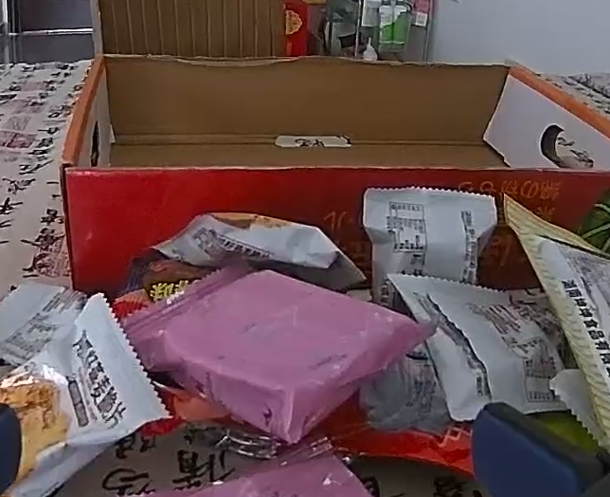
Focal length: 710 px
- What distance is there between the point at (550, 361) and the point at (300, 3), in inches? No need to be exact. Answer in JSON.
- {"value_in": 78}
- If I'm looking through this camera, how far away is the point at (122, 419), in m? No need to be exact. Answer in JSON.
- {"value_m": 0.20}
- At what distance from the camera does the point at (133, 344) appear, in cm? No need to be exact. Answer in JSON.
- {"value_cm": 24}
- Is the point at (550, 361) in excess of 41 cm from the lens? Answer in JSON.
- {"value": false}
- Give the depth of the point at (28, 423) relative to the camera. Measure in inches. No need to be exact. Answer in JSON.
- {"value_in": 8}
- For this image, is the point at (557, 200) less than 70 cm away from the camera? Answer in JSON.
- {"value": true}
